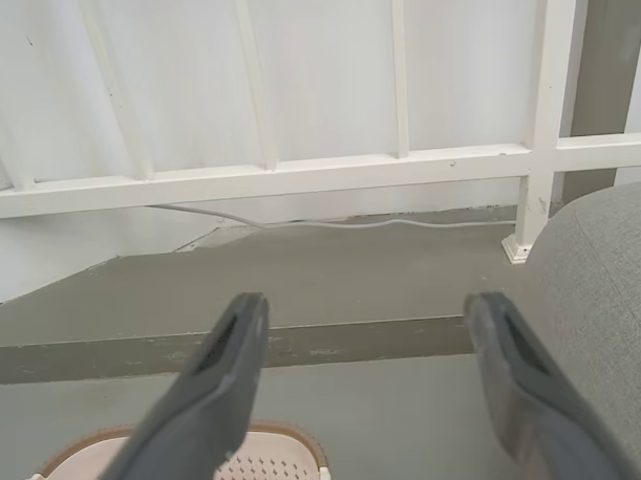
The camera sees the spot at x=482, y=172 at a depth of 741 millimeters.
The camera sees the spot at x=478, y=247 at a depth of 852 millimeters.
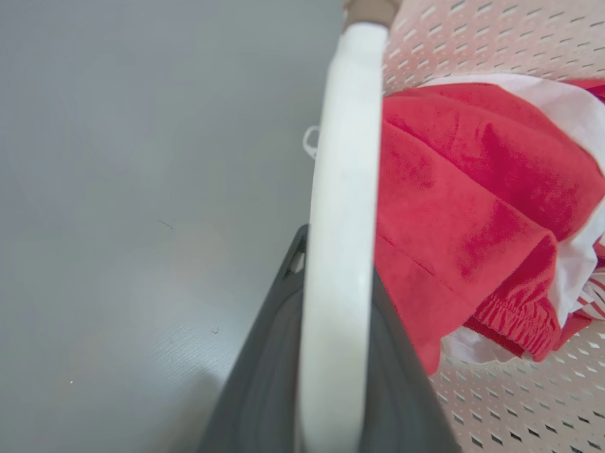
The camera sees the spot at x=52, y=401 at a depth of 323 millimeters.
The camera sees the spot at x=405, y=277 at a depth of 121 millimeters.
